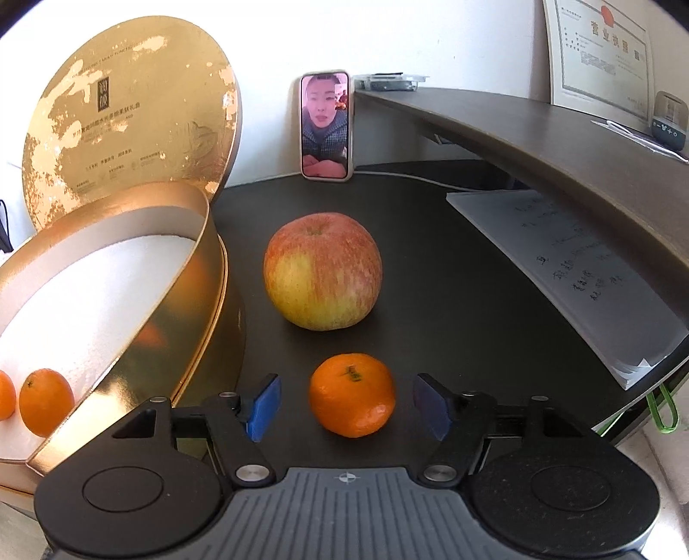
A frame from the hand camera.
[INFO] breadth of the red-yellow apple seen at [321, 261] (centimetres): 7.4
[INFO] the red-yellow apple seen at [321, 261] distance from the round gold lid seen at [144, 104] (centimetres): 32.8
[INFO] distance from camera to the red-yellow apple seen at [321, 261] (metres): 0.182
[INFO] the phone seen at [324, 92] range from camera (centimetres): 36.3
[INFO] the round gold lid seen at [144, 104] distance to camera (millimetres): 271
